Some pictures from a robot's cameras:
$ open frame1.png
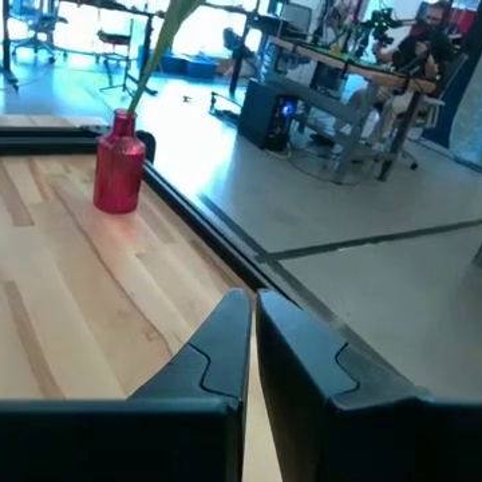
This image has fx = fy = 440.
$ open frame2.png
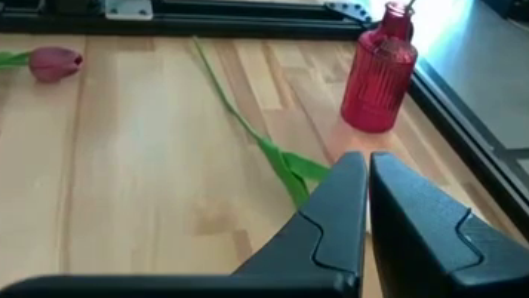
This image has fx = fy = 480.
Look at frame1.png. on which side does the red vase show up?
Left
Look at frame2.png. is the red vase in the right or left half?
Right
